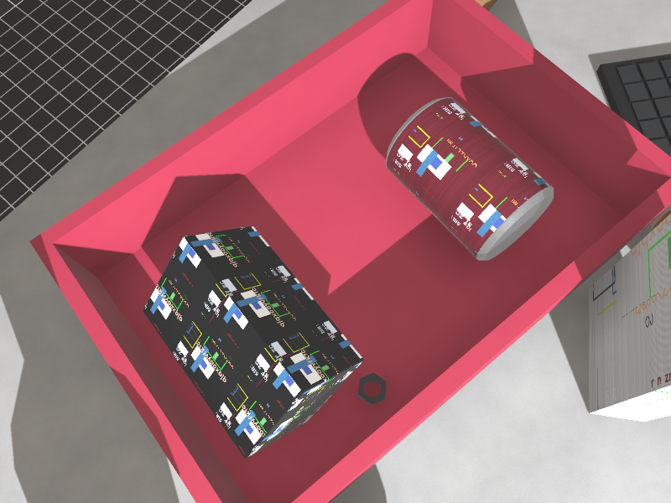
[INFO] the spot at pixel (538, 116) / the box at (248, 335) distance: 11.6 inches
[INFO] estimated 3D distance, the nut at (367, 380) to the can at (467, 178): 6.3 inches
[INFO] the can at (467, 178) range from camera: 15.8 inches
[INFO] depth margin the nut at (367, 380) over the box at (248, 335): 2.6 inches
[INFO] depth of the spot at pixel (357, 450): 13.2 inches
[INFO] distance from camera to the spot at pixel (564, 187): 18.6 inches
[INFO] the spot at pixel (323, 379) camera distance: 13.4 inches
